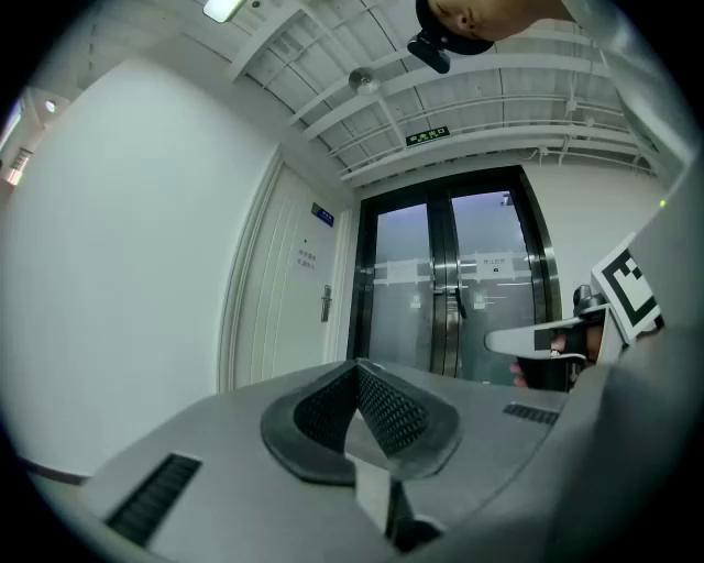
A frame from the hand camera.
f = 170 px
| point-to-point distance the spot at pixel 393,159–the green ceiling sign at 428,135 (meters) | 0.5 |
| the spot at pixel 393,159 depth (meters) | 1.4 |
| camera-nearest of the green ceiling sign at 428,135 and the spot at pixel 403,286 | green ceiling sign at 428,135 |
| further back: the spot at pixel 449,318 or the spot at pixel 414,302 | spot at pixel 414,302 |
| the spot at pixel 301,304 camera range (meters) | 1.3 |
